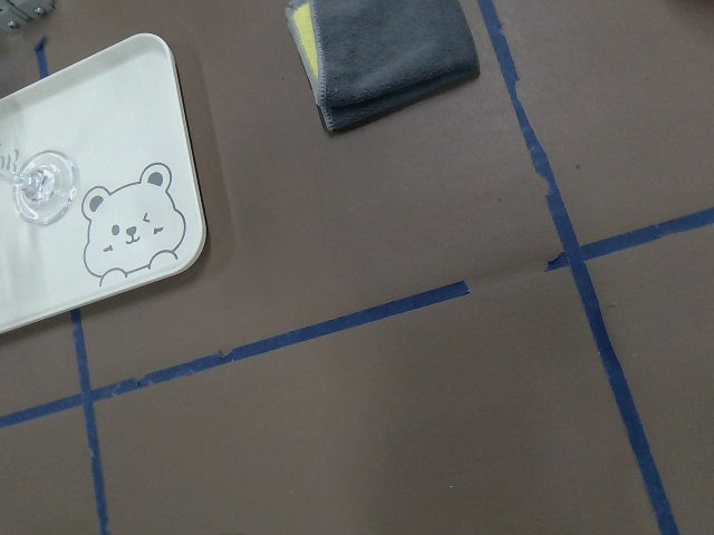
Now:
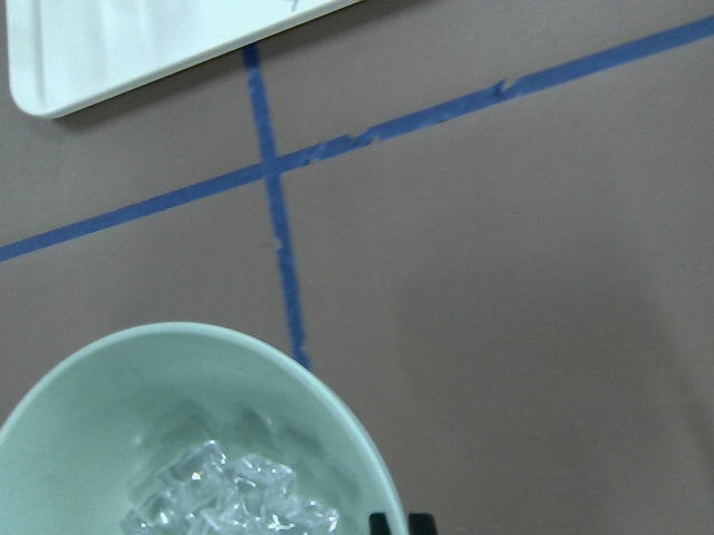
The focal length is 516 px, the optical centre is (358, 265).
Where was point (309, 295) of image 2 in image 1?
[109, 491]
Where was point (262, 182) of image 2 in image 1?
[82, 407]
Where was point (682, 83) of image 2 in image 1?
[322, 361]
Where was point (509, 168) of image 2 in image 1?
[225, 411]
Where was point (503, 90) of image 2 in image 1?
[224, 356]
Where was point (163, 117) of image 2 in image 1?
[21, 354]
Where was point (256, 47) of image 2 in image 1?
[78, 309]
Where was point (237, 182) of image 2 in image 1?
[66, 406]
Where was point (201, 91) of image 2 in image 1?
[44, 337]
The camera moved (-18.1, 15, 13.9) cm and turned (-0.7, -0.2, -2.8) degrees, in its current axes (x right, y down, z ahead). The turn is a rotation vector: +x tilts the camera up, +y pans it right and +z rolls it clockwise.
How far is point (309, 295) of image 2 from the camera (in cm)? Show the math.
Match in image 1: (109, 491)
Lens distortion: small
Without the rotation = (109, 491) rotated by (0.7, 0.2, 2.8) degrees = (102, 471)
Shift in x = 102 - 309 = -207 px
Pixels from centre = 102 - 358 = -256 px
Depth = (focal length · move right - pixels from centre · move ahead) / shift = (516 · (-18.1) - (-256) · 13.9) / (-207) = (-9339.6 - (-3558.4)) / (-207) = -5781.2 / (-207) = 27.9 cm
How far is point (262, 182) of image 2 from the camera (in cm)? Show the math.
Match in image 1: (82, 407)
Lens distortion: small
Without the rotation = (82, 407) rotated by (0.7, 0.2, 2.8) degrees = (79, 386)
Shift in y = 386 - 182 = 204 px
Pixels from centre = 386 - 265 = 121 px
Depth = (focal length · move down - pixels from centre · move ahead) / shift = (516 · 15 - 121 · 13.9) / 204 = (7740 - 1681.9) / 204 = 6058.1 / 204 = 29.7 cm
